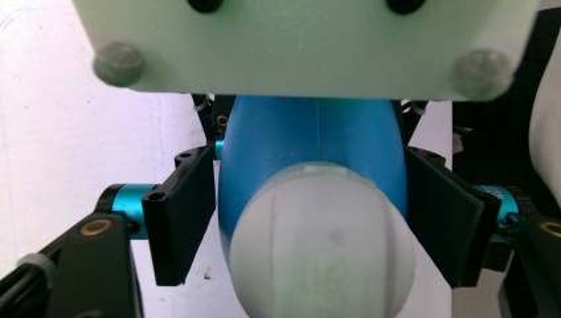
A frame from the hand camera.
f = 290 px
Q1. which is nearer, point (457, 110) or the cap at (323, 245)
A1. The cap at (323, 245).

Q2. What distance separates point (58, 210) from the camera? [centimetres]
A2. 31.6 cm.

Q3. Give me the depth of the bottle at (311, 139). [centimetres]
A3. 8.1 cm.

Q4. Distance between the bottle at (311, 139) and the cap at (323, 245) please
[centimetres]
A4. 3.3 cm.

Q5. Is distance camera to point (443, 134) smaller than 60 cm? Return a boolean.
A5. True

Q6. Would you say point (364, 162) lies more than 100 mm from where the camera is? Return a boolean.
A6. False

